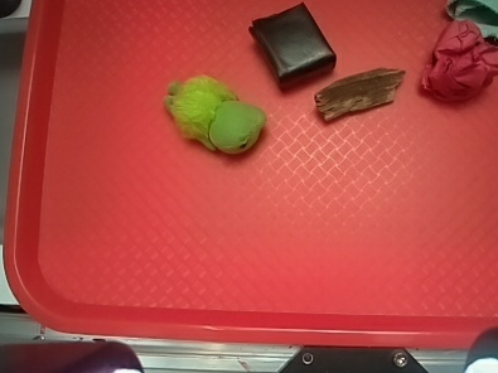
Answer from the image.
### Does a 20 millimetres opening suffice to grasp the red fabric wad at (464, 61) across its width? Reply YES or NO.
NO.

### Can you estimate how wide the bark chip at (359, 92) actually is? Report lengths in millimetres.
25 millimetres.

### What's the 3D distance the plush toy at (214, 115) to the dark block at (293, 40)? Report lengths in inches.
2.9 inches.

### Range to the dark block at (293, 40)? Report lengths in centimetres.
28.1 centimetres.

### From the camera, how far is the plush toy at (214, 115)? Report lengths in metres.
0.271 metres.

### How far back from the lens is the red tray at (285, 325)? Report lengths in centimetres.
27.3 centimetres.

